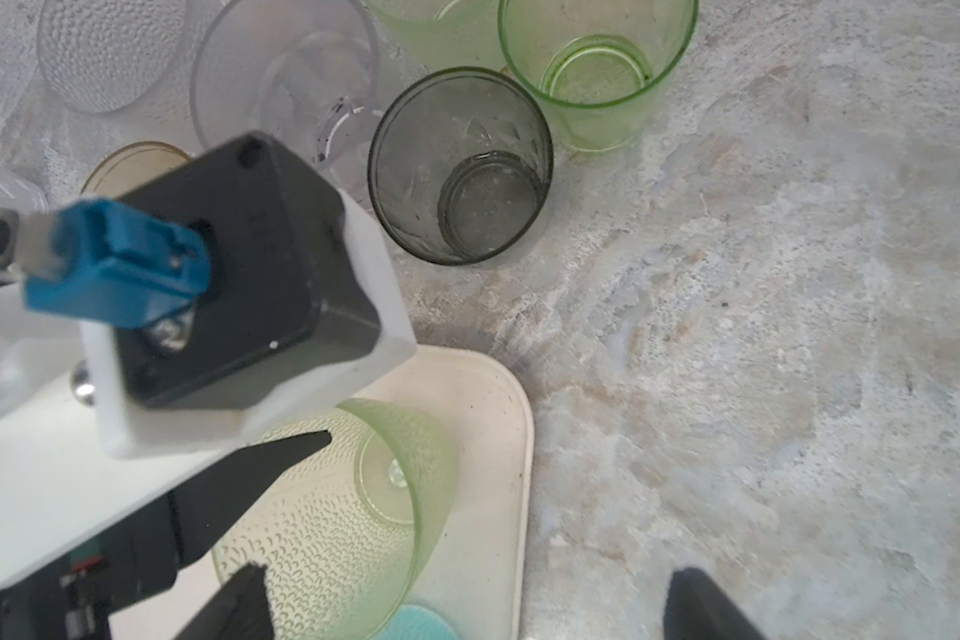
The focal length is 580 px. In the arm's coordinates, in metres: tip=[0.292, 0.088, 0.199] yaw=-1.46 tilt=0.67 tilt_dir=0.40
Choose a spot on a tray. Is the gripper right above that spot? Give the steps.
Tray: at (453, 383)
Going straight down, the gripper lands at: (553, 451)
Gap right in the picture: about -0.048 m
Gap up in the picture: about 0.030 m
Picture right, in the arm's axes = (cos(yaw), sin(yaw)) = (cos(-1.46), sin(-1.46)) = (0.111, -0.994)
Picture up, in the arm's axes = (-sin(yaw), cos(yaw)) = (0.994, 0.111)
Move = gap right * picture right + gap up * picture up = -0.048 * (0.111, -0.994) + 0.030 * (0.994, 0.111) = (0.024, 0.051) m
Goal = tip + move = (0.292, 0.088) + (0.024, 0.051) = (0.316, 0.139) m
Distance to move = sqrt(0.024^2 + 0.051^2) = 0.056 m
Lined up (within 0.02 m)? 0.056 >= 0.02, so no
